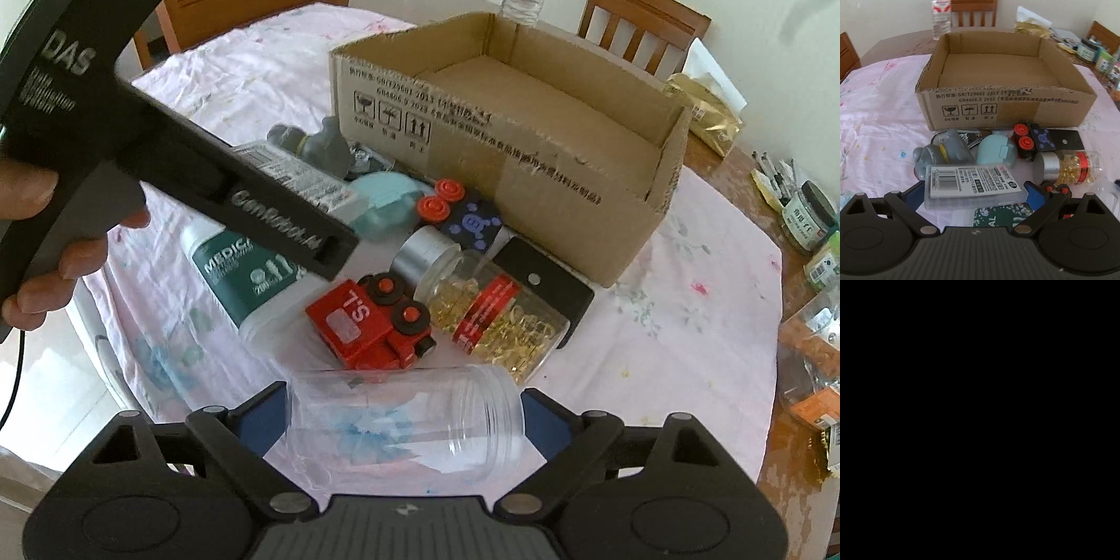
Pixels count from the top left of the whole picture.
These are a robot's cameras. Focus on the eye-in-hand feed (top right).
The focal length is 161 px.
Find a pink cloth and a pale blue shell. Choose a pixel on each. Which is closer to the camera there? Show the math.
Pink cloth: pixel (870, 129), depth ≈ 23.1 cm
Pale blue shell: pixel (997, 150), depth ≈ 19.2 cm
Compare the depths: 19.2 < 23.1
Closer: pale blue shell
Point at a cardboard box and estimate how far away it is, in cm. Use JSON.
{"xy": [1008, 108], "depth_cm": 19.8}
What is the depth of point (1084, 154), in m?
0.164
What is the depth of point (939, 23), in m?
0.394
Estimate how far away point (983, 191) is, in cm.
12.9
